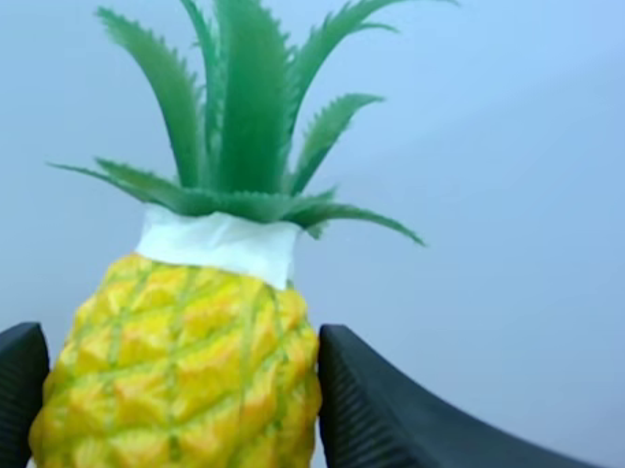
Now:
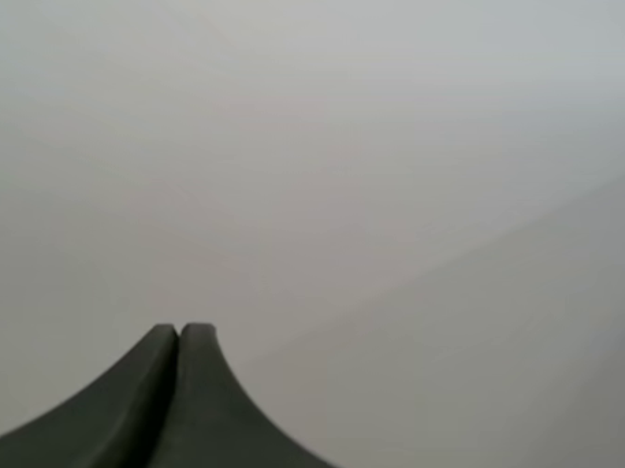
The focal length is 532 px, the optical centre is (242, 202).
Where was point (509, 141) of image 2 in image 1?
out of view
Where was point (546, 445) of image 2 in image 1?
out of view
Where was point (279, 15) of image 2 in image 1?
out of view
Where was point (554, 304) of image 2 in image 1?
out of view
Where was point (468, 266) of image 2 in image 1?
out of view
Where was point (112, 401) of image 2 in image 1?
on the gripper
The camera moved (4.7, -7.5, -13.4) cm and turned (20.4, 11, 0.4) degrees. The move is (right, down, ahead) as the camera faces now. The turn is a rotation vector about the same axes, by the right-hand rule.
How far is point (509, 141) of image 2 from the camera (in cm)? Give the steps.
Match in image 1: out of view, so can't triangulate
Depth ≈ 38.7 cm
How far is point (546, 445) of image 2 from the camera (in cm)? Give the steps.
Match in image 1: out of view, so can't triangulate
Depth ≈ 43.4 cm
